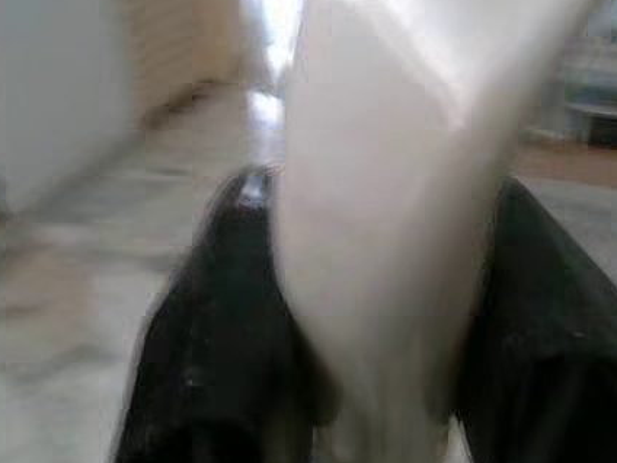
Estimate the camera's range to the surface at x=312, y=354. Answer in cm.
6.4 centimetres

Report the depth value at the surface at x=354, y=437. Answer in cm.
7.1 centimetres

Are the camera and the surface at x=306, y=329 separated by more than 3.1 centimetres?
yes

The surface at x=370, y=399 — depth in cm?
6.5 centimetres

